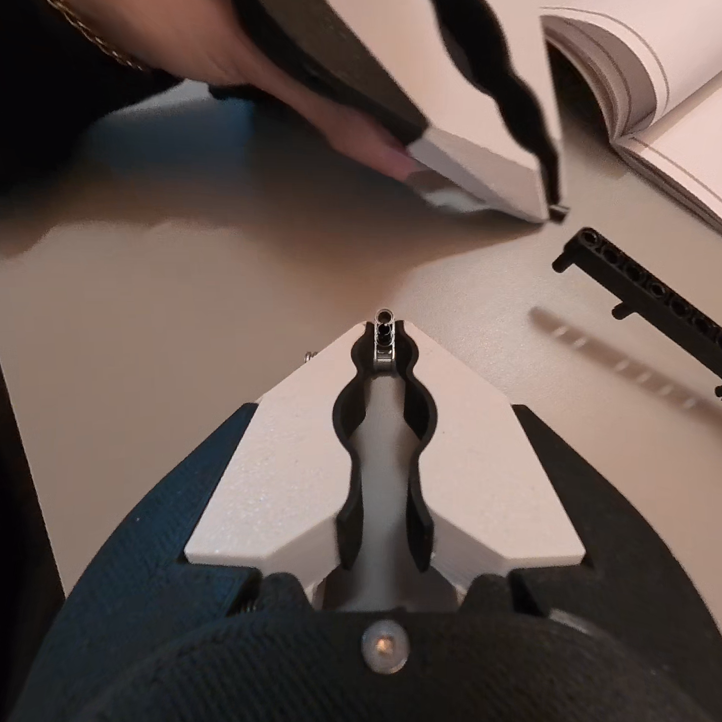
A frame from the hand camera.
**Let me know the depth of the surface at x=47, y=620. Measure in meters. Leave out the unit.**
0.207

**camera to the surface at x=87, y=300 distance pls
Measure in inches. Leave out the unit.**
7.4

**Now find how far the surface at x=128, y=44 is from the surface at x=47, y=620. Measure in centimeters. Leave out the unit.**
25.3

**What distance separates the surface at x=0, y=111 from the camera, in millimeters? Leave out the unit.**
170

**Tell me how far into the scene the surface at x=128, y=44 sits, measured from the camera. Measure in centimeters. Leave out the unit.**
14.7

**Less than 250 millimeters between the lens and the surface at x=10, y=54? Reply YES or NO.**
YES

